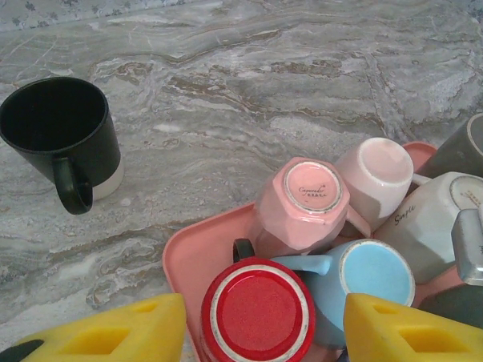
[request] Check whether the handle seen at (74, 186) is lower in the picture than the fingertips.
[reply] No.
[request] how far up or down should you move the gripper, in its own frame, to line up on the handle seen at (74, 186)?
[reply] Move 34 mm down.
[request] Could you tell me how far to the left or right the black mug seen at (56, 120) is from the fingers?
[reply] Probably 205 mm left.
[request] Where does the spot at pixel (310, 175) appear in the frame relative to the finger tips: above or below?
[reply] In the frame, the spot at pixel (310, 175) is above the finger tips.
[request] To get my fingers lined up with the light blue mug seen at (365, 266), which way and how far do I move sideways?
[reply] Probably 74 mm right.
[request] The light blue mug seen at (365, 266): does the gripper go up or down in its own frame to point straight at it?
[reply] It's down in the gripper's frame.
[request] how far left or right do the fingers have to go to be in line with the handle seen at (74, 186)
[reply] It comes to 157 mm left.
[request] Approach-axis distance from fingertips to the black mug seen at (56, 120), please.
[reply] Close to 237 mm.
